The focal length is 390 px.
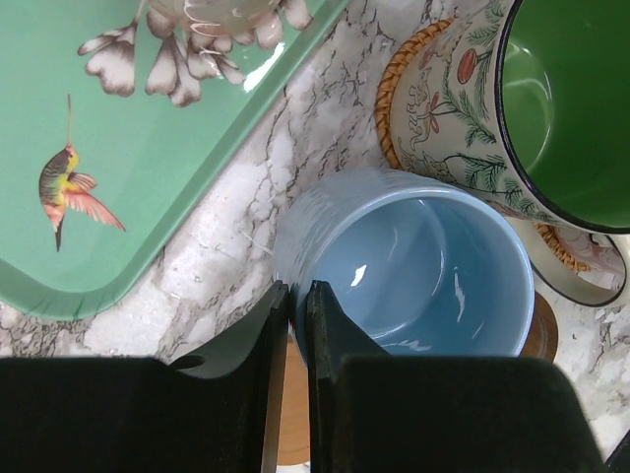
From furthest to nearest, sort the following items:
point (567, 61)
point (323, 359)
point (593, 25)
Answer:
point (567, 61), point (593, 25), point (323, 359)

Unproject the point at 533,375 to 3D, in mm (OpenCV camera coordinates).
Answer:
(18, 11, 33)

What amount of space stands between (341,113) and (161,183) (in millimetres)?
111

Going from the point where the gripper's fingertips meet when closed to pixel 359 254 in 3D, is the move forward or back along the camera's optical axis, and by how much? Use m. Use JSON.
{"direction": "forward", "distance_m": 0.063}

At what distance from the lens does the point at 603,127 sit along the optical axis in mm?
191

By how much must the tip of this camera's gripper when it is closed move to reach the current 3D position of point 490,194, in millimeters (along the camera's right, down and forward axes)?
(74, -37, 1)

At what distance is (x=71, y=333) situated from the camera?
23.1 cm

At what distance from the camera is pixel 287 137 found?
22.6 centimetres

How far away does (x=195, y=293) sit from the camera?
236 millimetres

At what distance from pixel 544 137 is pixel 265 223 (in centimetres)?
17.3

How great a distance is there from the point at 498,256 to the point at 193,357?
0.125m

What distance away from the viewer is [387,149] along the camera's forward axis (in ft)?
0.750

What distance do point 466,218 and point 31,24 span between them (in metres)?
0.235

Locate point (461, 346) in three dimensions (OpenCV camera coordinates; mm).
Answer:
(63, 46, 171)

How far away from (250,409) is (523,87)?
0.764 feet

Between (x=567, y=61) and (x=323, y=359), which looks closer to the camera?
(x=323, y=359)

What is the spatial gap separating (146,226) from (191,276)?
3.9 centimetres

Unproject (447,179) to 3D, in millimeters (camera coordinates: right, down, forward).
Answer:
(59, -28, 177)

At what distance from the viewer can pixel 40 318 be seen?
0.227m

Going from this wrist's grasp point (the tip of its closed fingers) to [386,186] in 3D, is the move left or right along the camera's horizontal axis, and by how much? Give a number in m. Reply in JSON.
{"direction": "right", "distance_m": 0.032}

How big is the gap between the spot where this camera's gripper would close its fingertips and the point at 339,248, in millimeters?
66

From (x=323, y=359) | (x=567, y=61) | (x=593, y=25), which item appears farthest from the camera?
(x=567, y=61)

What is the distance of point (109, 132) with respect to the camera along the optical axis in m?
0.210

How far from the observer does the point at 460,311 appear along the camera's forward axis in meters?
0.181

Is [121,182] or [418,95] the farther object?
[121,182]

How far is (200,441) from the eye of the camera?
49 millimetres

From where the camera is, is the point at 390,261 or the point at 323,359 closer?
the point at 323,359
